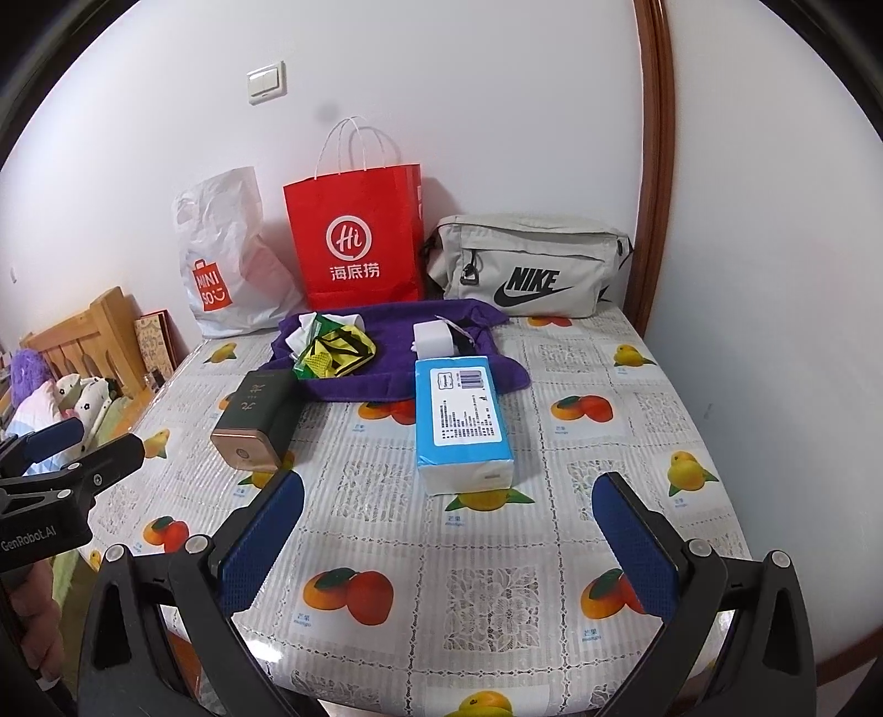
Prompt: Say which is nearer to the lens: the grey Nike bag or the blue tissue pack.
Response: The blue tissue pack

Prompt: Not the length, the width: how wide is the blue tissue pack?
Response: 8.5 cm

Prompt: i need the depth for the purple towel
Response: 42.5 cm

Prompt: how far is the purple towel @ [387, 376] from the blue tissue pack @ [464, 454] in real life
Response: 16.8 cm

